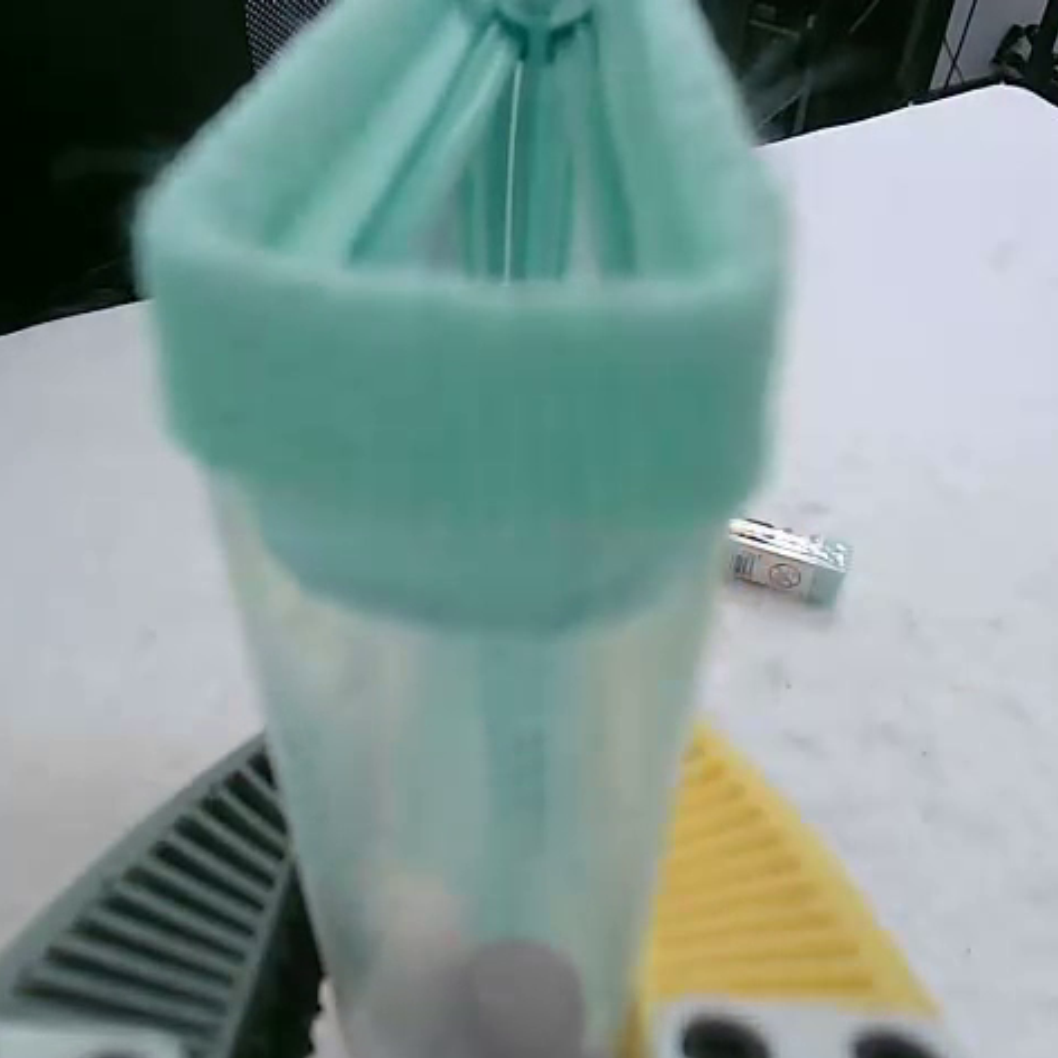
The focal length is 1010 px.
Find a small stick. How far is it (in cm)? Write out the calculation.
Position in the image: (786, 560)
Opposite edges: (728, 547), (845, 579)
Size in pixels = √((845 − 728)² + (579 − 547)²) = 121 px
Actual size ≈ 3.7 cm
Depth = focal length × actual size ÷ size in pixels = 1010 × 3.7 ÷ 121 = 30.9 cm
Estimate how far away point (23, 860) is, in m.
0.256
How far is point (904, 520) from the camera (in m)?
0.353
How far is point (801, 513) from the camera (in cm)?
35.7
